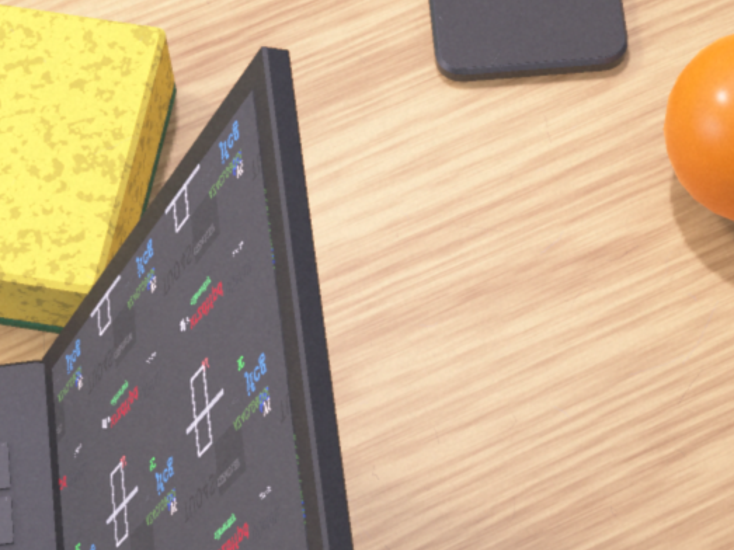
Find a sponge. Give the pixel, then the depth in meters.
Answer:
(38, 164), 0.738 meters

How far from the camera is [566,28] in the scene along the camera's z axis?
0.80 metres

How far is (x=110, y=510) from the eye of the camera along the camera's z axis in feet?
2.17

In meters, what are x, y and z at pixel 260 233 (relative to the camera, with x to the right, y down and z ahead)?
(-0.028, -0.011, 0.572)

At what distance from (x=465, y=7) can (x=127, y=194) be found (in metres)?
0.15

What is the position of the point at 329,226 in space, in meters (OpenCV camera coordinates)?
(-0.013, -0.017, 0.771)

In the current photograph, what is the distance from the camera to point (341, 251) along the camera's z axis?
76.7 centimetres

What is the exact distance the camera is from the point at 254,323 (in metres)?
0.57

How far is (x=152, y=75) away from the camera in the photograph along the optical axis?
2.474 feet

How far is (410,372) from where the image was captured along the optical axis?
29.37 inches

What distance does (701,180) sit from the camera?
0.73 m

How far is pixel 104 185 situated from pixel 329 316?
0.09m

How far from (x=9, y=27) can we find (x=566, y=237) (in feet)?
0.68

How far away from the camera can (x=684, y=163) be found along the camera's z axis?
29.03 inches
